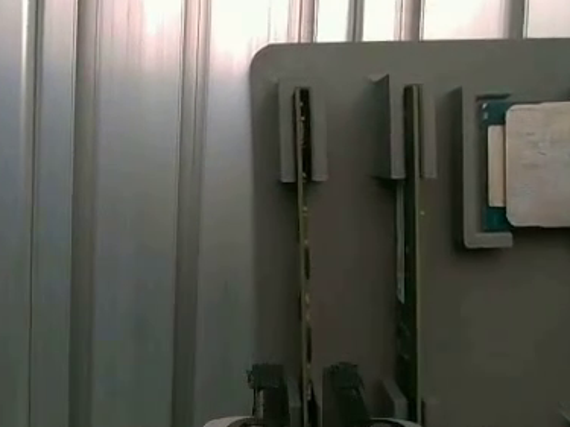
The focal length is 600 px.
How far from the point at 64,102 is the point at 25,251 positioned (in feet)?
0.191

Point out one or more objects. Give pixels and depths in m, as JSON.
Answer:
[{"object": "ribbed metal bench", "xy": [84, 199], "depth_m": 0.223}, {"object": "ram", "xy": [306, 257], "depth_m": 0.209}, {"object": "square silver processor chip", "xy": [560, 164], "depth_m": 0.210}, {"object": "slotted grey holder tray", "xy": [494, 335], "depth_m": 0.228}]

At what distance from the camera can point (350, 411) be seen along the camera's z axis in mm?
120

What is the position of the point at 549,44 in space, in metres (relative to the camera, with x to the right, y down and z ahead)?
(0.098, -0.063, 0.221)

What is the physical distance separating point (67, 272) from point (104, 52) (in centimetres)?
8.4

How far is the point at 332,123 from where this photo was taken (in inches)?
8.60

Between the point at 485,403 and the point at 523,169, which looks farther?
the point at 485,403

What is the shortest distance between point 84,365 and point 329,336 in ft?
0.309

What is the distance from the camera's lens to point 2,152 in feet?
0.721

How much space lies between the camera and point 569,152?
0.210m

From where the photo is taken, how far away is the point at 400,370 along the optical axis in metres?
0.220

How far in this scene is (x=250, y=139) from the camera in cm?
22.3

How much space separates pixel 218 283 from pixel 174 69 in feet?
0.270

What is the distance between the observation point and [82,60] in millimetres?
220

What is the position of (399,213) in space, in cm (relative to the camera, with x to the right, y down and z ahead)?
(4.0, 0.0, 21.5)

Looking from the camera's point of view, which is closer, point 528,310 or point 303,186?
point 303,186

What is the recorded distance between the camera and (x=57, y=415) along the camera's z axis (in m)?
0.229
